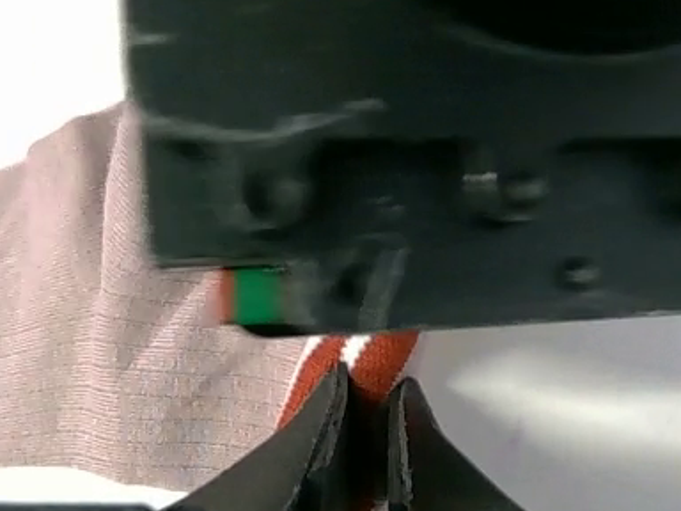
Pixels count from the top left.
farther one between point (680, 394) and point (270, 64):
point (680, 394)
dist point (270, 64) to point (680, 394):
13 cm
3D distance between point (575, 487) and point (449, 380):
4 cm
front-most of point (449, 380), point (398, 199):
point (398, 199)
